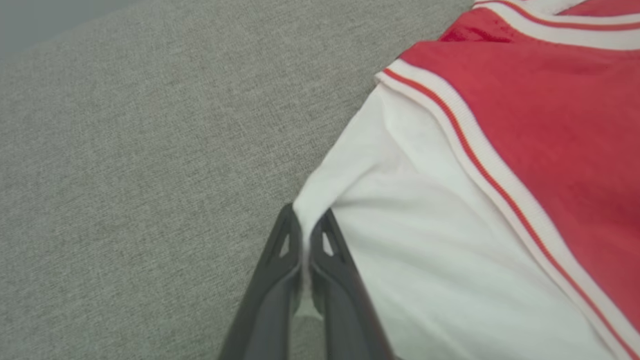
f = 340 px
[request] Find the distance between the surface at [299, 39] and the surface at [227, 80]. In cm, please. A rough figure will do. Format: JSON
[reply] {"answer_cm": 5}
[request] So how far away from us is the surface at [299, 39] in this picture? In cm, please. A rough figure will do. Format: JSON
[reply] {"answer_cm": 19}
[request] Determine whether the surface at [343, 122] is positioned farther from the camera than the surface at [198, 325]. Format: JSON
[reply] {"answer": true}
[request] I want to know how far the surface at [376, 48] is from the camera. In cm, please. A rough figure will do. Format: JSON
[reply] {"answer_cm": 19}
